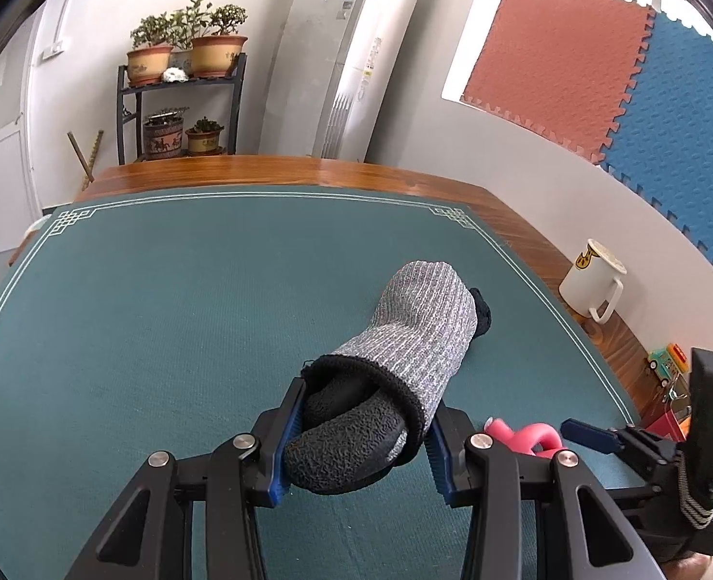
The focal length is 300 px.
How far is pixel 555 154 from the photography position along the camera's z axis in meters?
0.550

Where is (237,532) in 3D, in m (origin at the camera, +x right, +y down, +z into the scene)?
(-0.025, 0.049, 0.042)

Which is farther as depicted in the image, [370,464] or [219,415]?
[219,415]

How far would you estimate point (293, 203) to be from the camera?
399 mm

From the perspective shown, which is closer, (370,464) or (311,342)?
(370,464)

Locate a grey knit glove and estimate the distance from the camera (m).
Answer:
(422, 325), 0.108 m

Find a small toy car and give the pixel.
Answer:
(663,361)

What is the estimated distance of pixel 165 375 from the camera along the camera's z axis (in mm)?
169

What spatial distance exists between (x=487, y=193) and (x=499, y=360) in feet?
2.102

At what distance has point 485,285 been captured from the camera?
0.347 metres

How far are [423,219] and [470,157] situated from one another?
550 mm

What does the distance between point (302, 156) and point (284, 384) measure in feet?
3.920

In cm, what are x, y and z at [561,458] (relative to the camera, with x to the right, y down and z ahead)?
(5.7, 4.6, 5.8)

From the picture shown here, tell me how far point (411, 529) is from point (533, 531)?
0.096m

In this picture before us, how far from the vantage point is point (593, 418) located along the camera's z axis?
8.42 inches

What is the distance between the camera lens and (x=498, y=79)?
68.2 centimetres

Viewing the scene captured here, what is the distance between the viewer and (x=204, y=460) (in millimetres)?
68

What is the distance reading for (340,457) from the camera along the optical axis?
71 millimetres

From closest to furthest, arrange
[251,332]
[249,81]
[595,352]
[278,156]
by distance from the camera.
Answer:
[251,332] < [595,352] < [278,156] < [249,81]
